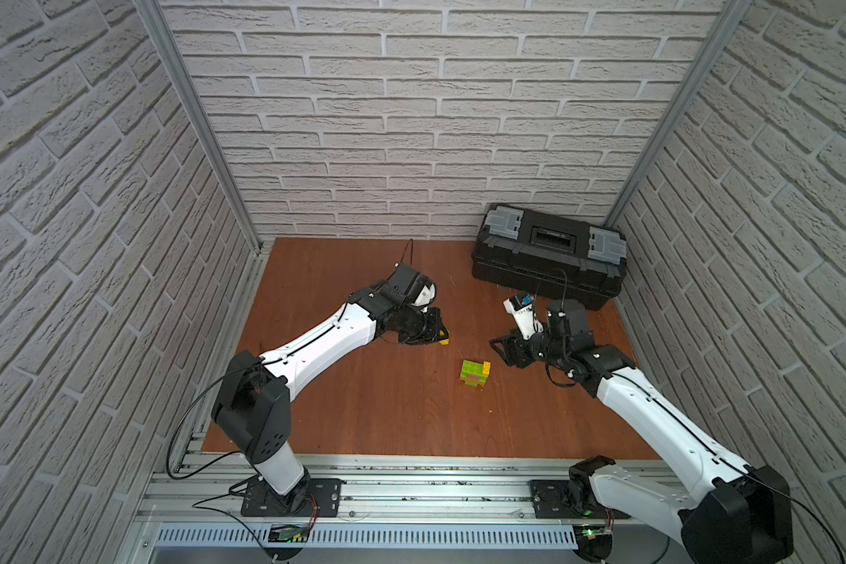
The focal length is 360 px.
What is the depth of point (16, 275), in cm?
49.4
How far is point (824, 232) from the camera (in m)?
0.57
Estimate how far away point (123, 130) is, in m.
0.68
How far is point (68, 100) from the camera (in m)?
0.56
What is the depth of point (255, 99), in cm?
88.9
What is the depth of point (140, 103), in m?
0.72
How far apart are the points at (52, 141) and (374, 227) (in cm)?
79.5
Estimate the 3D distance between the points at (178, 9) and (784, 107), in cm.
118.5
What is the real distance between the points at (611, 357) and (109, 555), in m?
0.98
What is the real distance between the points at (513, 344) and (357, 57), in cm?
72.3
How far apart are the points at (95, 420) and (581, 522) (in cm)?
95.4
